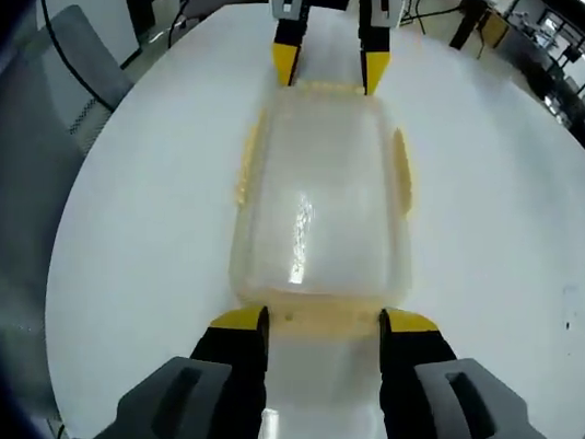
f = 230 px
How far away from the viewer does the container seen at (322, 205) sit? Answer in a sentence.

The camera is separated from the container seen at (322, 205) by 0.152 m.

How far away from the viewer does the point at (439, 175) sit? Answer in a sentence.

The camera is separated from the point at (439, 175) by 0.165 m.

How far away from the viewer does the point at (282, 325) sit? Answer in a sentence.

The camera is separated from the point at (282, 325) by 0.123 m.

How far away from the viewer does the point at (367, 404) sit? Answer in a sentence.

The camera is separated from the point at (367, 404) by 0.107 m.

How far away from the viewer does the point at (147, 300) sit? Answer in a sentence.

The camera is separated from the point at (147, 300) by 0.127 m.

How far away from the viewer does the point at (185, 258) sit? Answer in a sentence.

The camera is separated from the point at (185, 258) by 0.138 m.

